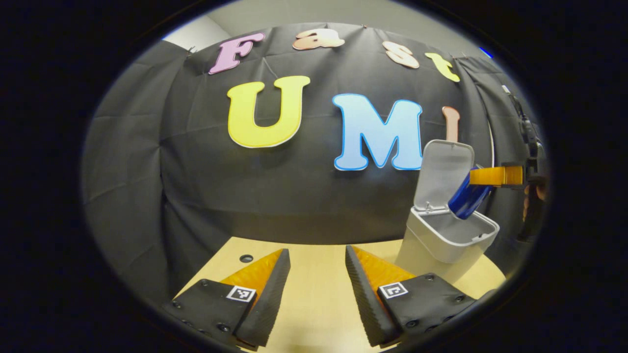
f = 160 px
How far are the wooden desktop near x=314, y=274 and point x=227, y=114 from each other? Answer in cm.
78.7 cm.
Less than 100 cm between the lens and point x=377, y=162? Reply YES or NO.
YES.
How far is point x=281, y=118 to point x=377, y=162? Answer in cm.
39.0 cm.
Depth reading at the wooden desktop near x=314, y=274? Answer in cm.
46.6 cm.
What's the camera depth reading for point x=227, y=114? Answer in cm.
52.8 cm.
